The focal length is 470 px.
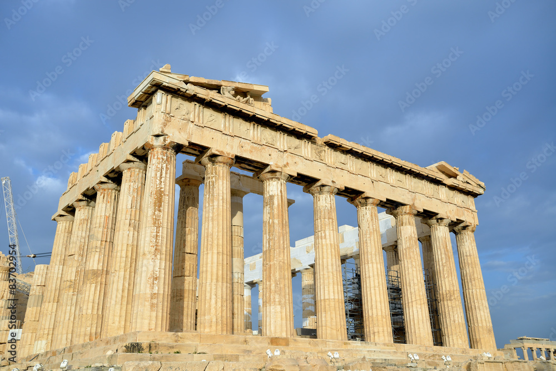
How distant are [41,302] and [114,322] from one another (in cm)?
1178

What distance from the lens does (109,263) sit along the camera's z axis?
2445cm

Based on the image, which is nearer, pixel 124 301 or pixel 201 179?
pixel 124 301

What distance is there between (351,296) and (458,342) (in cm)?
866

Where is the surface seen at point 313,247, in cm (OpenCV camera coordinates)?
(301, 531, 4047)

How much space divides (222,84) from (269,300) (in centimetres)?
1127

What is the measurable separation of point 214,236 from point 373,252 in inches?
416

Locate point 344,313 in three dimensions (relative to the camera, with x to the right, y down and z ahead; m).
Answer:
(3.51, 6.79, 25.11)

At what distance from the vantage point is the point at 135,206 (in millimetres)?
22797

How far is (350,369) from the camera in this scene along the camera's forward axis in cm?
1681

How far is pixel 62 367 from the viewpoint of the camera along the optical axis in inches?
606

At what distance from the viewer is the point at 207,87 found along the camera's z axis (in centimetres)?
2456

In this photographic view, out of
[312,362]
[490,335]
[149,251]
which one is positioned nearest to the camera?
[312,362]

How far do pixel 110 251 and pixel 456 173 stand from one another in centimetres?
2433

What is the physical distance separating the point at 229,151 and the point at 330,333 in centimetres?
1056

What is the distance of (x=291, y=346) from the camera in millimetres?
21219

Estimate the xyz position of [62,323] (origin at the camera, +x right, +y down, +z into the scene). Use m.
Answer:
(-11.36, 7.27, 25.03)

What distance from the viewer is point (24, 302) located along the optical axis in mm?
43906

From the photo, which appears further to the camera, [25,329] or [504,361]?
[25,329]

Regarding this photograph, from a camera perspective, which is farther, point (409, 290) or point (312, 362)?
point (409, 290)

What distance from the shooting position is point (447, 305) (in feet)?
101

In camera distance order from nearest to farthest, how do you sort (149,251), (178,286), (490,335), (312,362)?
(312,362) < (149,251) < (178,286) < (490,335)

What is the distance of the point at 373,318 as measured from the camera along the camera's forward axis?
86.5 feet
